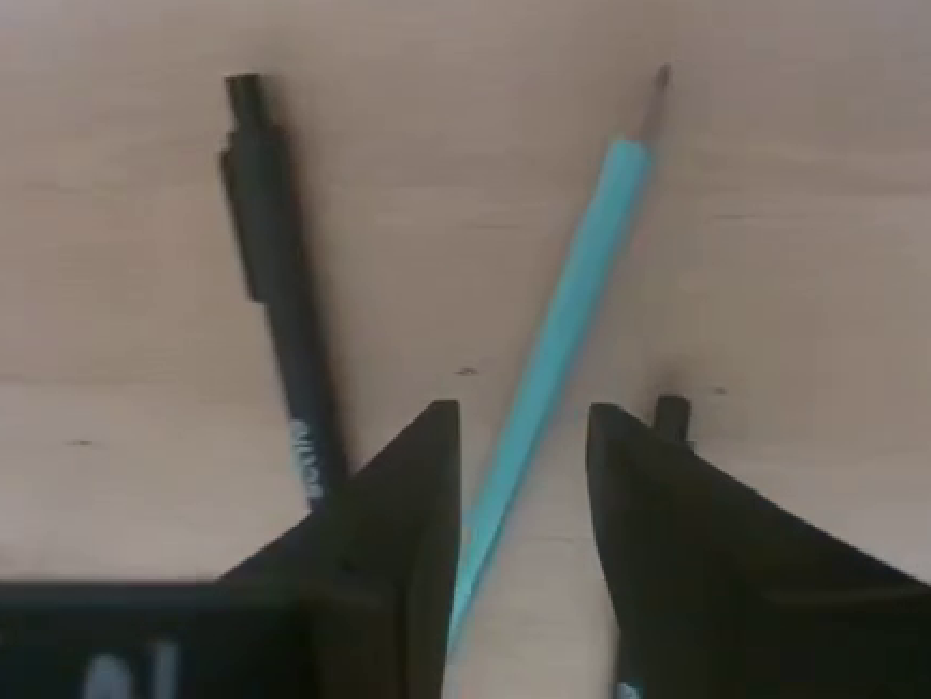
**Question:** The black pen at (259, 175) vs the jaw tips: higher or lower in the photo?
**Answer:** Higher.

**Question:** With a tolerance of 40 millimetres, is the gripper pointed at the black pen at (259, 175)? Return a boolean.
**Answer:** False

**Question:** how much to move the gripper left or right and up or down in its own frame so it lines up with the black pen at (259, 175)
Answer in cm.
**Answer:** Left 4.8 centimetres / up 3.5 centimetres.

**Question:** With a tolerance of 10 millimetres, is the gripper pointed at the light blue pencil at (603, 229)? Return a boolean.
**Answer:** False

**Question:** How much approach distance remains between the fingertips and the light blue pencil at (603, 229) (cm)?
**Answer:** Approximately 2.2 centimetres.

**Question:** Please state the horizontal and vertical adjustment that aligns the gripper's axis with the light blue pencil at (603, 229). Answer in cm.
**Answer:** Right 1.3 centimetres / up 2.7 centimetres.

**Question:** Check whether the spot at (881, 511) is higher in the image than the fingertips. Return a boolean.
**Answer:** False.

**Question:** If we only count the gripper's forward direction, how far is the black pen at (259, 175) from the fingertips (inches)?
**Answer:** Approximately 1.2 inches.

